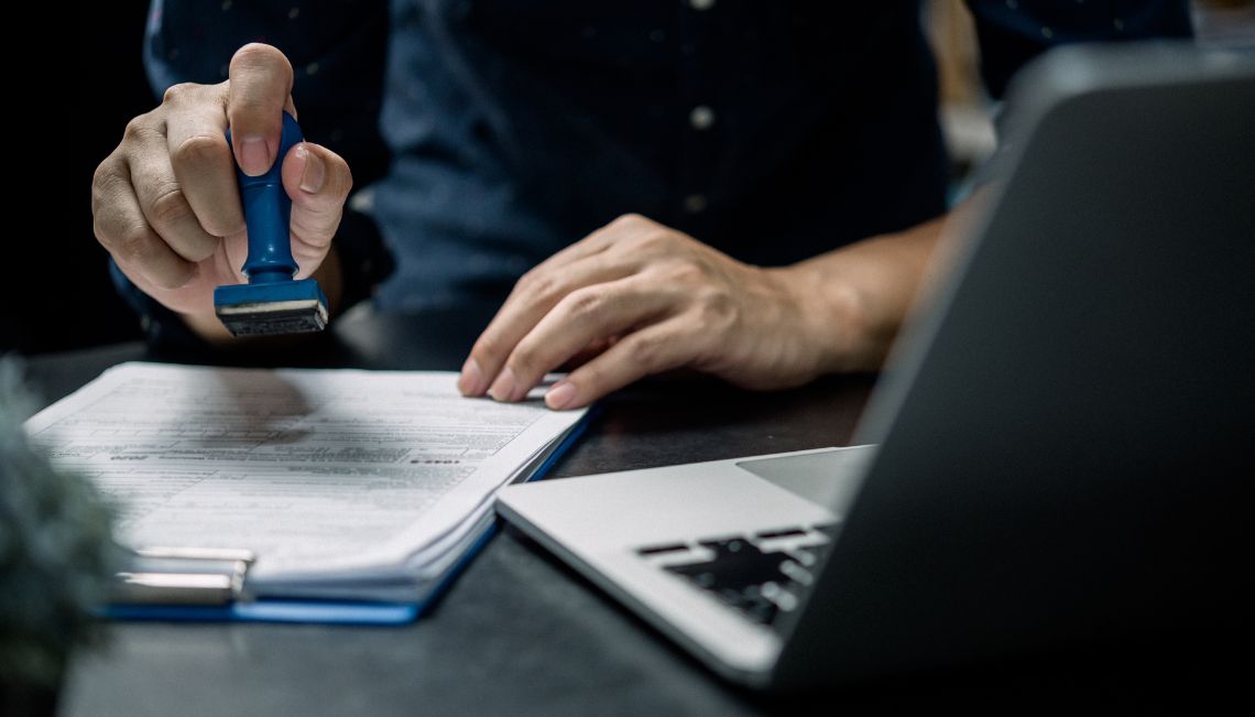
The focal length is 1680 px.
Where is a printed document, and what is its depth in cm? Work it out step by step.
Position in the image: (302, 468)
Edge pixels: (34, 442), (527, 476)
Size in pixels = √((527 − 34)² + (476 − 442)²) = 494 px
Real size ≈ 22.8 cm
Distance from the camera = focal length × real size / size in pixels = 1680 × 22.8 / 494 = 77.5 cm
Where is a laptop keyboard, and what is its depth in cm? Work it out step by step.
Position in the image: (750, 567)
Edge pixels: (639, 555), (817, 563)
Size in pixels = √((817 − 639)² + (563 − 555)²) = 178 px
Real size ≈ 6.6 cm
Distance from the camera = focal length × real size / size in pixels = 1680 × 6.6 / 178 = 62.3 cm
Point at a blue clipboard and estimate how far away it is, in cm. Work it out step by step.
Position in the image: (333, 606)
Edge pixels: (104, 617), (597, 413)
Size in pixels = √((597 − 104)² + (617 − 413)²) = 534 px
Real size ≈ 20.1 cm
Distance from the camera = focal length × real size / size in pixels = 1680 × 20.1 / 534 = 63.2 cm
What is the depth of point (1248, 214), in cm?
51.3
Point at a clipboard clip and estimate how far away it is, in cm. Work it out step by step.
Position in the image: (181, 576)
Edge pixels: (113, 582), (248, 572)
Size in pixels = √((248 − 113)² + (582 − 572)²) = 135 px
Real size ≈ 5.1 cm
Distance from the camera = focal length × real size / size in pixels = 1680 × 5.1 / 135 = 63.5 cm
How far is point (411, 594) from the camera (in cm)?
63.6
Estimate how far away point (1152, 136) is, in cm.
49.3
